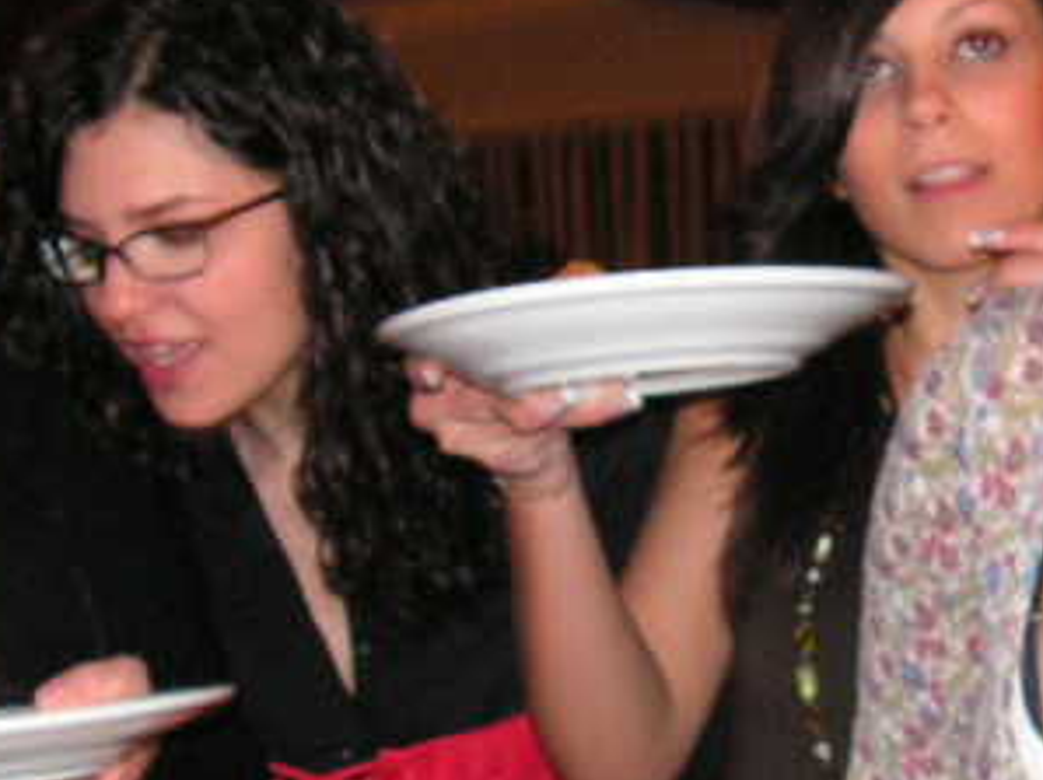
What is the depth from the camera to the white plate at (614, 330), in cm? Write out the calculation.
Edges: (380, 337), (899, 307)
Actual size across the view ~ 25.9 cm
Size in pixels = sqrt((899 - 380)**2 + (337 - 307)**2) = 520 px
Focal length ~ 2330 px
Distance = focal length * actual size / size in pixels = 2330 * 25.9 / 520 = 116.1 cm
